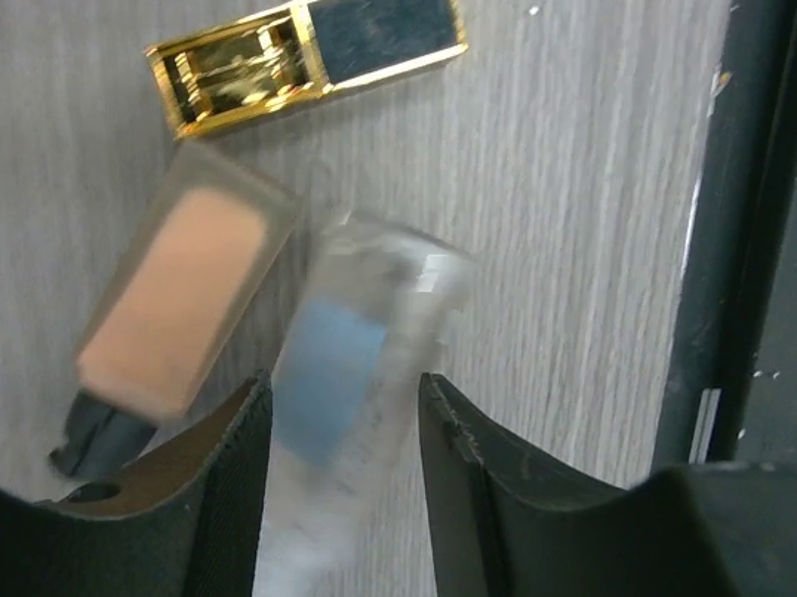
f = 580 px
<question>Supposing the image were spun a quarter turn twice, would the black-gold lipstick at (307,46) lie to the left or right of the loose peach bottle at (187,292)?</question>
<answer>left</answer>
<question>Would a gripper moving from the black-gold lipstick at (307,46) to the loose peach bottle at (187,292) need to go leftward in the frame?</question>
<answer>yes</answer>
